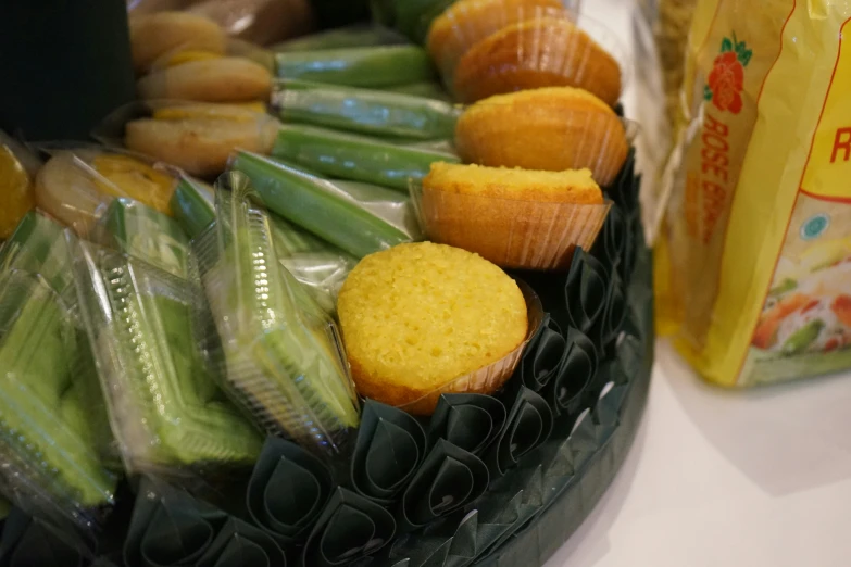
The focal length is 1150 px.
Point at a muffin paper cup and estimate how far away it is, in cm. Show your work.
Position in the image: (509, 226)
Edge pixels: (417, 215), (596, 239)
Size in the image = sqrt((596 - 417)**2 + (239 - 215)**2) = 181 px
Real size ~ 6.4 cm
Distance = focal length * real size / size in the image = 1150 * 6.4 / 181 = 40.7 cm
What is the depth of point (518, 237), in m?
0.405
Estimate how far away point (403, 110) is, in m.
0.483
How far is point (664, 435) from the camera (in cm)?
45.5
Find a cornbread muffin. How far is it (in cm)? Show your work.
Position in the image: (428, 323)
Edge pixels: (343, 336), (524, 307)
Size in the image = sqrt((524 - 343)**2 + (336 - 307)**2) = 183 px
Real size ~ 6.0 cm
Distance = focal length * real size / size in the image = 1150 * 6.0 / 183 = 37.7 cm
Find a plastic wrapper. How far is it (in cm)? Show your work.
Position in the image: (273, 329)
Edge pixels: (218, 181), (327, 455)
Size in the image = sqrt((327 - 218)**2 + (455 - 181)**2) = 295 px
Real size ~ 9.0 cm
Distance = focal length * real size / size in the image = 1150 * 9.0 / 295 = 35.1 cm
